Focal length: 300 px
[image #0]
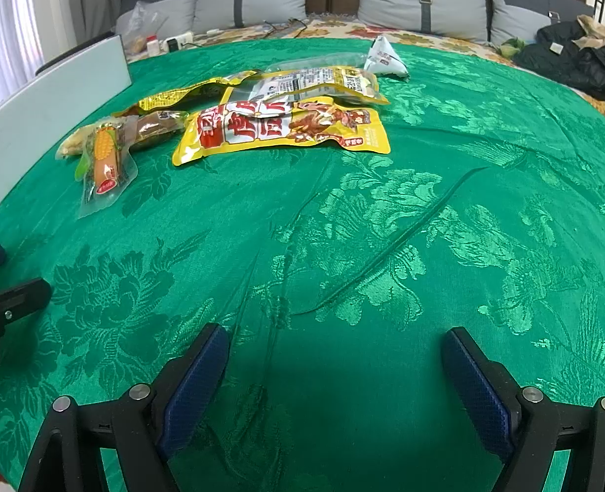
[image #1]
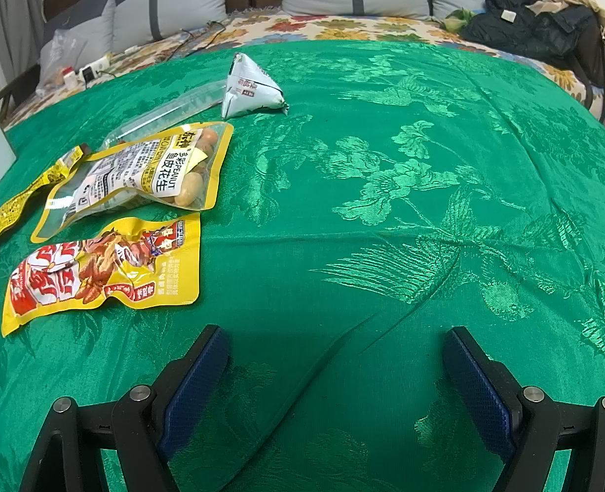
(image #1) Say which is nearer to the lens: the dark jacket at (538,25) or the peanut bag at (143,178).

The peanut bag.

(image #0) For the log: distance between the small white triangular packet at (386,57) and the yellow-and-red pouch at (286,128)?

18.9 centimetres.

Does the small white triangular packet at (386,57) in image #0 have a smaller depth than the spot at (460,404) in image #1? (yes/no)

No.

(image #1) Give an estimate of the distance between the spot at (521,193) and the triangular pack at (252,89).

20.9 centimetres.

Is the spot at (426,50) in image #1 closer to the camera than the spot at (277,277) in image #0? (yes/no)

No.

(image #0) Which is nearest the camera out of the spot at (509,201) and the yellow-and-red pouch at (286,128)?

The spot at (509,201).

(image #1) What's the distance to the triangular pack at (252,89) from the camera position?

21.7 centimetres.

